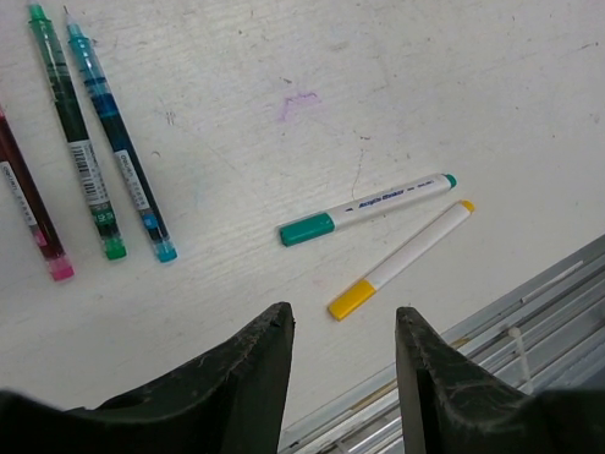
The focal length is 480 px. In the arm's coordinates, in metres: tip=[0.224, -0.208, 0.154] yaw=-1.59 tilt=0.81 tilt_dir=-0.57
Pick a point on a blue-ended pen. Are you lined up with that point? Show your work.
Blue-ended pen: at (93, 75)
Where the gripper would land if lowered vertically: (231, 243)
Error right in the image ≈ -0.062 m
Error up in the image ≈ 0.084 m
Image right, in the arm's axes = (cos(yaw), sin(yaw)) = (cos(-1.59), sin(-1.59)) = (-0.019, -1.000)
Image up, in the arm's axes = (-sin(yaw), cos(yaw)) = (1.000, -0.019)
Move = error right × image right + error up × image up = -0.062 × (-0.019, -1.000) + 0.084 × (1.000, -0.019) = (0.085, 0.060) m
Goal = tip + move = (0.224, -0.208) + (0.085, 0.060) = (0.309, -0.148) m
Distance to move = √(0.085² + 0.060²) = 0.104 m
Lined up (within 0.02 m)? 0.104 ≥ 0.02, so no
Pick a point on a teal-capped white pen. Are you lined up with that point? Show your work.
Teal-capped white pen: at (313, 227)
Where the gripper would land if lowered vertically: (231, 243)
Error right in the image ≈ 0.046 m
Error up in the image ≈ 0.007 m
Image right, in the arm's axes = (cos(yaw), sin(yaw)) = (cos(-1.59), sin(-1.59)) = (-0.019, -1.000)
Image up, in the arm's axes = (-sin(yaw), cos(yaw)) = (1.000, -0.019)
Move = error right × image right + error up × image up = 0.046 × (-0.019, -1.000) + 0.007 × (1.000, -0.019) = (0.006, -0.046) m
Goal = tip + move = (0.224, -0.208) + (0.006, -0.046) = (0.230, -0.254) m
Distance to move = √(0.006² + (-0.046)²) = 0.046 m
Lined up (within 0.02 m)? 0.046 ≥ 0.02, so no
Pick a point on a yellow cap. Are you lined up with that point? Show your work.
Yellow cap: at (351, 300)
Where the gripper would land if lowered vertically: (231, 243)
Error right in the image ≈ 0.072 m
Error up in the image ≈ -0.043 m
Image right, in the arm's axes = (cos(yaw), sin(yaw)) = (cos(-1.59), sin(-1.59)) = (-0.019, -1.000)
Image up, in the arm's axes = (-sin(yaw), cos(yaw)) = (1.000, -0.019)
Move = error right × image right + error up × image up = 0.072 × (-0.019, -1.000) + (-0.043) × (1.000, -0.019) = (-0.044, -0.071) m
Goal = tip + move = (0.224, -0.208) + (-0.044, -0.071) = (0.180, -0.279) m
Distance to move = √((-0.044)² + (-0.071)²) = 0.084 m
Lined up (within 0.02 m)? 0.084 ≥ 0.02, so no
